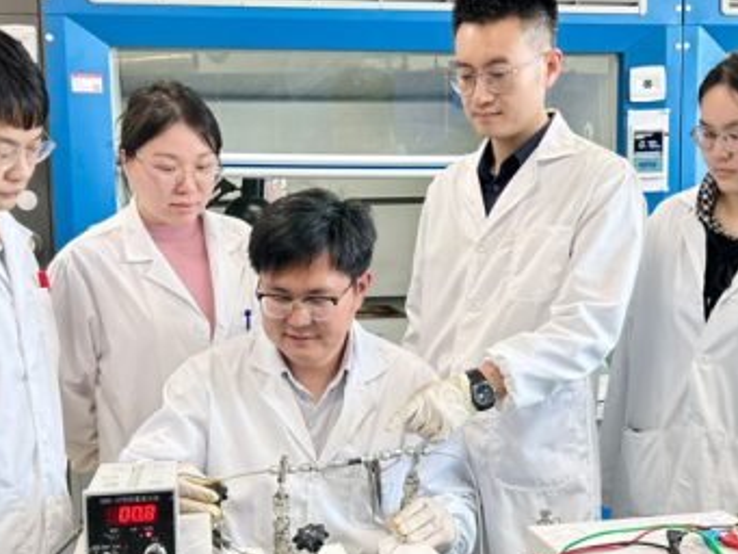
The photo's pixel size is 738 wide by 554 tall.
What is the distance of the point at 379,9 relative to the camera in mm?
2724

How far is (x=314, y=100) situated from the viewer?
3.04 meters

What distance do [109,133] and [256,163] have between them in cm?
42

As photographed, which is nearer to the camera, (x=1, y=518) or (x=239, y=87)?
(x=1, y=518)

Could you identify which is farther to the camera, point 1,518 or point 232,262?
point 232,262

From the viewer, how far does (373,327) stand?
3029 mm

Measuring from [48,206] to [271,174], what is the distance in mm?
620

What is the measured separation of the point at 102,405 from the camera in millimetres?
2069

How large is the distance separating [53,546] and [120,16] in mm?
1450

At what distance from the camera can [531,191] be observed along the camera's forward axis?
2013mm

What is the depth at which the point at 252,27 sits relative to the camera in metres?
2.67

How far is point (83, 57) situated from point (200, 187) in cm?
78

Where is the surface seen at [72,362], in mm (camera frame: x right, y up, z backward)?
(-626, -181, -2081)

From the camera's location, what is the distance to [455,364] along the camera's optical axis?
6.54 ft

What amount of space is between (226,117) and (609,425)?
146cm

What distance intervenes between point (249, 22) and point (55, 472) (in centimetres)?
141

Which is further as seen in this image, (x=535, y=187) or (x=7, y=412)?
(x=535, y=187)

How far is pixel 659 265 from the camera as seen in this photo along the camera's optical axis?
2125 millimetres

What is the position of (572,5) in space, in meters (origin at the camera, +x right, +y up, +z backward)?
(0.57, 0.76, -2.84)

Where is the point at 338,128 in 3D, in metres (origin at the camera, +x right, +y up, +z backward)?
(-0.09, 0.45, -3.07)

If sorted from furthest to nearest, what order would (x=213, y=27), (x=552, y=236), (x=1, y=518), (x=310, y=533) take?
(x=213, y=27)
(x=552, y=236)
(x=1, y=518)
(x=310, y=533)

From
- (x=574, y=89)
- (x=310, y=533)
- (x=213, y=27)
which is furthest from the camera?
(x=574, y=89)

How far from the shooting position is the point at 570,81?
3.13 m
